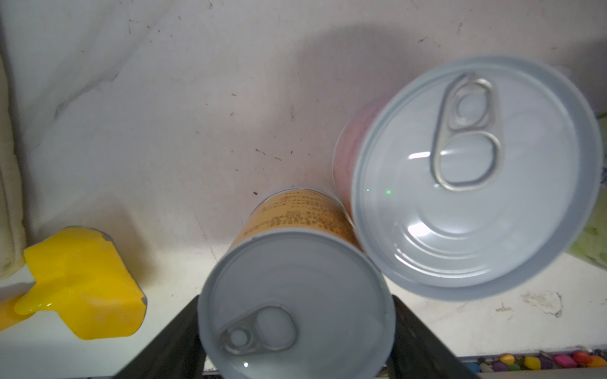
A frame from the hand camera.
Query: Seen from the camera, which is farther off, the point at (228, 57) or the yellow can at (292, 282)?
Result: The point at (228, 57)
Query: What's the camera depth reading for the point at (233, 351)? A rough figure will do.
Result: 80 millimetres
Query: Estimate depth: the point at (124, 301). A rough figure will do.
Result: 138 millimetres
